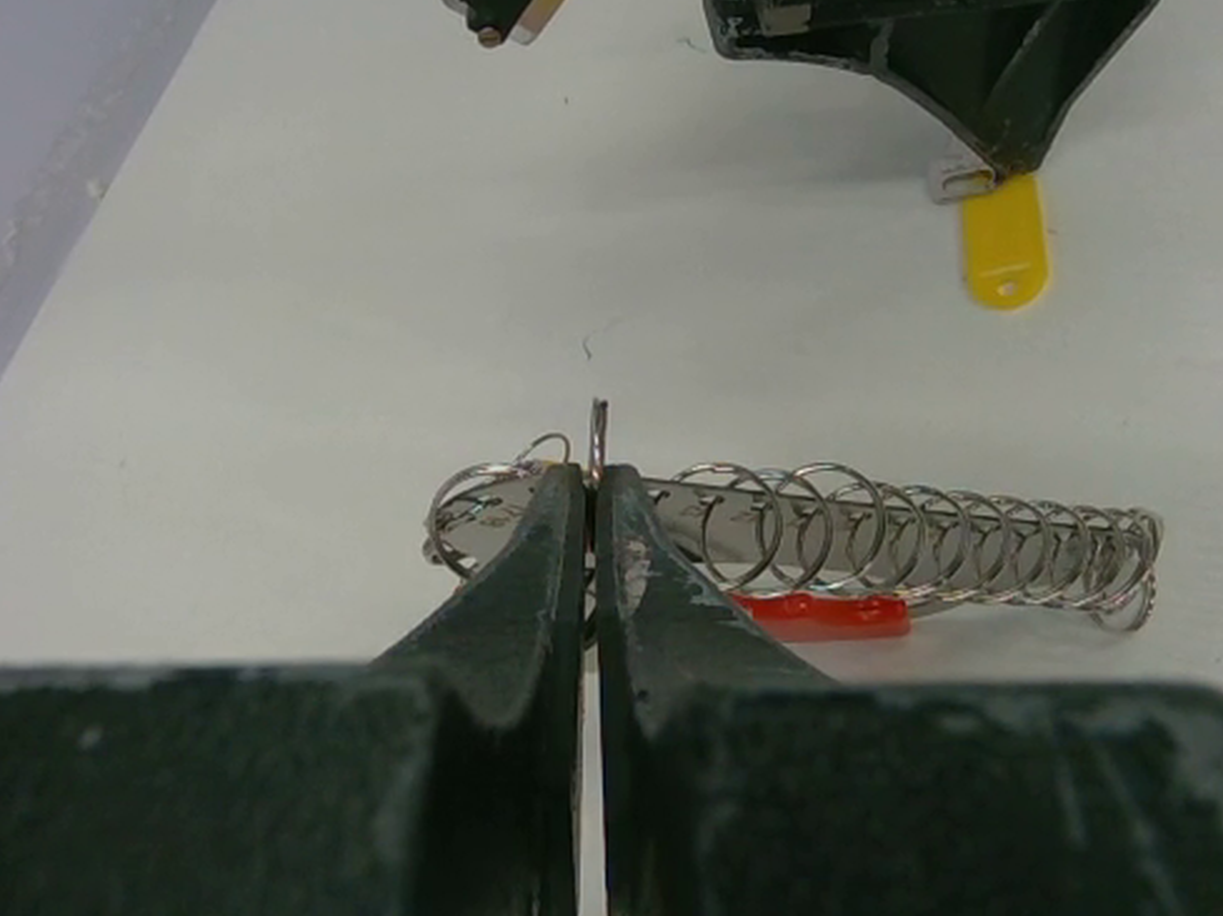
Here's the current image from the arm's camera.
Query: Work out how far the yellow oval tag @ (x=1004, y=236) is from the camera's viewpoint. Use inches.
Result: 11.2 in
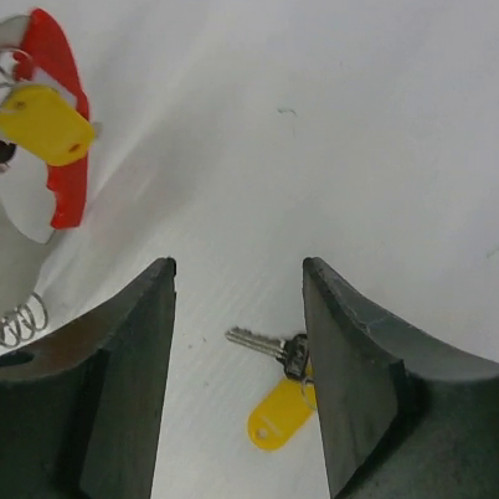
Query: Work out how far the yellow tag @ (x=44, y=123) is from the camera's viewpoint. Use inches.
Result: 7.0 in
